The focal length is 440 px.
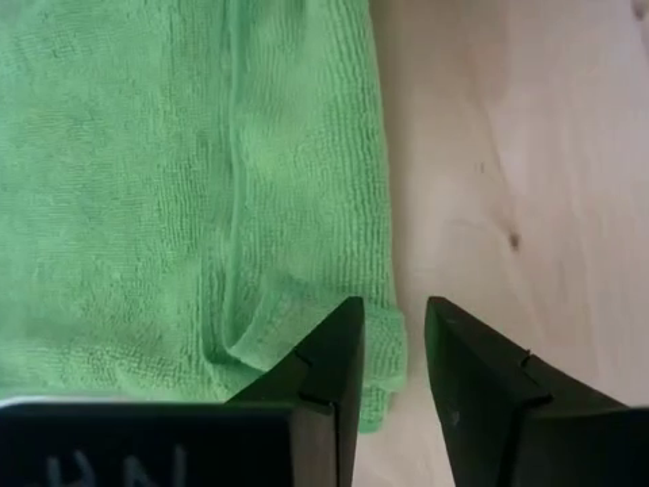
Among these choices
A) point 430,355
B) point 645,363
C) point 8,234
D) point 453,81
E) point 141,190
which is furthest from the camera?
point 8,234

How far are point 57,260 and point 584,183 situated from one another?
20.9 cm

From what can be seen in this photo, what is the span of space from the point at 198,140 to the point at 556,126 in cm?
12.8

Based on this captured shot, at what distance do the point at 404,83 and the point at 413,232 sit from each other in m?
0.052

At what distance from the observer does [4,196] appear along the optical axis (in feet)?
0.677

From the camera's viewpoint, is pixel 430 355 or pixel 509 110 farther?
pixel 509 110

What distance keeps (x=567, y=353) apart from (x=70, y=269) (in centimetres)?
19.6

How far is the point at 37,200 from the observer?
0.201 m

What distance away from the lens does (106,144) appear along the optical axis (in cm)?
18.9

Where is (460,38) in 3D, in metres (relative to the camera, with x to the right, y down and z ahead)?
(0.045, -0.068, 0.143)

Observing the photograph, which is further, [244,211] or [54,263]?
[54,263]

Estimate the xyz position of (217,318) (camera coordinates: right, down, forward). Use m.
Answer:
(-0.039, 0.027, 0.161)

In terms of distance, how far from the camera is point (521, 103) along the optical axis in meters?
0.136

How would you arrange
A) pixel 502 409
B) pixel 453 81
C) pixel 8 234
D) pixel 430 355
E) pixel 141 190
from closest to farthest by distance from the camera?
1. pixel 502 409
2. pixel 430 355
3. pixel 453 81
4. pixel 141 190
5. pixel 8 234

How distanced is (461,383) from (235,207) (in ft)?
0.360

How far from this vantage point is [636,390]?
0.399 feet

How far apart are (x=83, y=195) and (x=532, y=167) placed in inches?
6.98

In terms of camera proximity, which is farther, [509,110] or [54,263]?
[54,263]

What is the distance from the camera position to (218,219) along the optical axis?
0.167m

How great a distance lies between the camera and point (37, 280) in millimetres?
200

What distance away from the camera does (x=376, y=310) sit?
5.11 inches

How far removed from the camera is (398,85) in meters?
0.151

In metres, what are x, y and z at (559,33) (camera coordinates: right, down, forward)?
(0.073, -0.066, 0.132)
